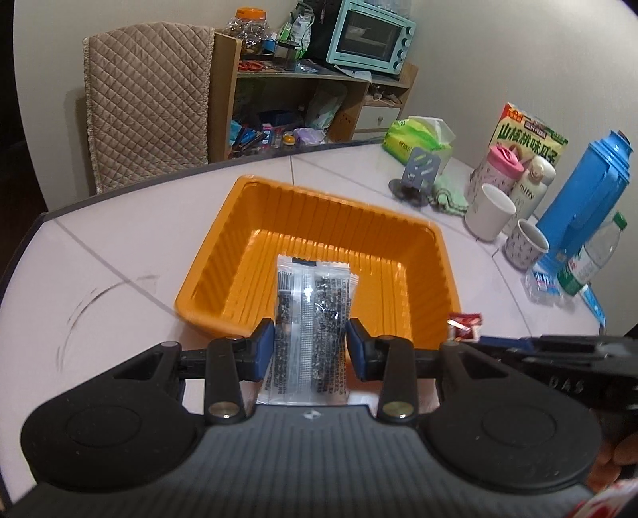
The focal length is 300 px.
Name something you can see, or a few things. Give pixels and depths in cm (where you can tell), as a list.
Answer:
- shelf [287,132]: 119.5 cm
- clear snack packet [307,319]

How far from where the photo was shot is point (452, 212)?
1.817ft

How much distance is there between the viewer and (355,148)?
25.58 inches

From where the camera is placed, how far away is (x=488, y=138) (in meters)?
1.054

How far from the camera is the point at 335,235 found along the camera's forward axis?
1.293 feet

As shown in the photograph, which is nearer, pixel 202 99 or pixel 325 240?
pixel 325 240

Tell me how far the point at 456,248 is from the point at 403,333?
0.230m

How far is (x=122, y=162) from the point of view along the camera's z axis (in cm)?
83.6

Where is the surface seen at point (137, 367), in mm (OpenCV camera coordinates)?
(-55, 37, 78)

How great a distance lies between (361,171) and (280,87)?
0.960 m

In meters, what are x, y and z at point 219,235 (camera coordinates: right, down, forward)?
(-0.092, -0.016, 0.287)

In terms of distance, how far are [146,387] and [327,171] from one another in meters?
0.524

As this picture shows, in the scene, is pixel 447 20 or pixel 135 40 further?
pixel 447 20

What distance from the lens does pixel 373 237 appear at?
39.2 cm

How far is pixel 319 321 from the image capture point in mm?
150

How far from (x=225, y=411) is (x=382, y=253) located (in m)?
0.367

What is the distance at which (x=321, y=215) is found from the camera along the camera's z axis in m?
0.380

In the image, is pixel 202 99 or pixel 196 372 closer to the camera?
pixel 196 372
